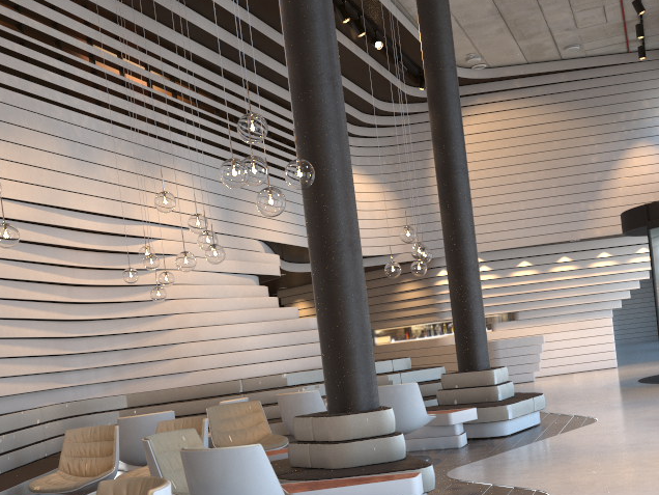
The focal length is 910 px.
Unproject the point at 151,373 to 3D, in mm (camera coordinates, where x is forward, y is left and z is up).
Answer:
(10948, 2147, -1510)

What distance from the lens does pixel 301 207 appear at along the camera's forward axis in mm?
15534

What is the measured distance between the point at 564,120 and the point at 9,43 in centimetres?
1221

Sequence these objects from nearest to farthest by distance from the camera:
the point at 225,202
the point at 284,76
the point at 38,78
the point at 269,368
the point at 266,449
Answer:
the point at 266,449 < the point at 38,78 < the point at 269,368 < the point at 225,202 < the point at 284,76

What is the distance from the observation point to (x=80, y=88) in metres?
9.99

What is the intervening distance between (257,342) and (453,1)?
6.25 metres

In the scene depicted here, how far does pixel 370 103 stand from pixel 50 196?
9.34m

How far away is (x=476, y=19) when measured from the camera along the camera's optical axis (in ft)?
50.5

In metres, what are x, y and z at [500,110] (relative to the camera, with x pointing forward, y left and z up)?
(18.57, -3.39, 2.66)

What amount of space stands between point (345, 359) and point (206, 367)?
208 inches

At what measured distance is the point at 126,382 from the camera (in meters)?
10.9

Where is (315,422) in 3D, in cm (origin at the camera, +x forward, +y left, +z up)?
(623, 10, -121)

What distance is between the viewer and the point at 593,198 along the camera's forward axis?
1824 centimetres

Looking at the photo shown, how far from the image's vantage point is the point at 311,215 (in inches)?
255

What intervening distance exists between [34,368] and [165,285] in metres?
1.57

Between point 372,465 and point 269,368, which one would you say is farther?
point 269,368

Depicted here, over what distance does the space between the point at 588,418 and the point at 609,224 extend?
845cm

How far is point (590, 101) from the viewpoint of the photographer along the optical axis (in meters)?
18.4

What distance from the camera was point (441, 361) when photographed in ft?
63.1

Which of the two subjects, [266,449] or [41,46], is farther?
[41,46]

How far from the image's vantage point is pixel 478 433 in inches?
381

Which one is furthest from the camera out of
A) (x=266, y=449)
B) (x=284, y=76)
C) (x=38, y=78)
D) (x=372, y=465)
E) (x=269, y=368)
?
(x=284, y=76)

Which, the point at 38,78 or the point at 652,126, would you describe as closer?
the point at 38,78
